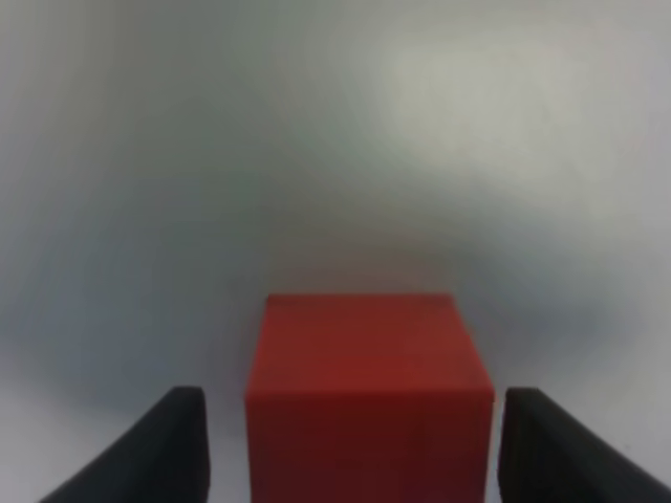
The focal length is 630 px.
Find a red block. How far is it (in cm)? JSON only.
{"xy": [370, 394], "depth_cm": 10.2}
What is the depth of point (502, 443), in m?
0.120
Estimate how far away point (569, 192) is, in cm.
12.9
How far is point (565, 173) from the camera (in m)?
0.127
